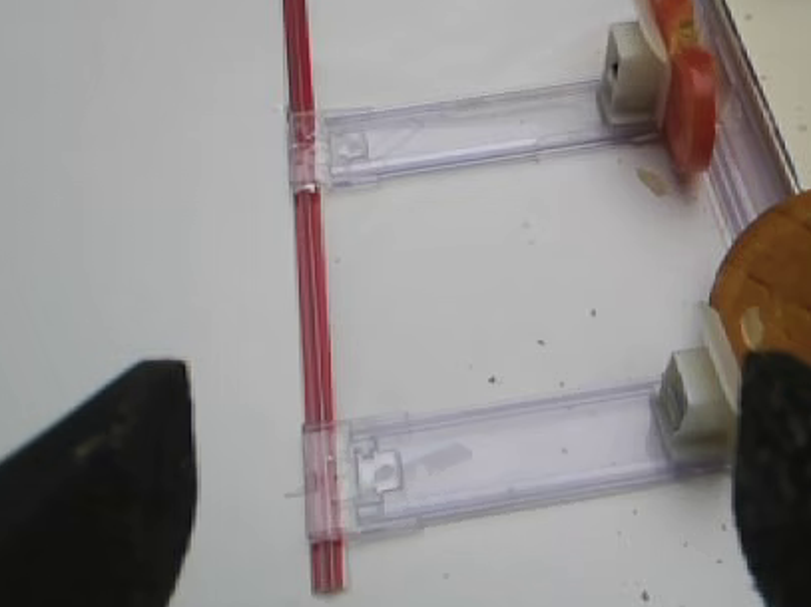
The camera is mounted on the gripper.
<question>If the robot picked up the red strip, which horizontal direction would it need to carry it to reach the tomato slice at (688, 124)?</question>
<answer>Right</answer>
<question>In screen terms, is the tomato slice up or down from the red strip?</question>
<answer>Up</answer>
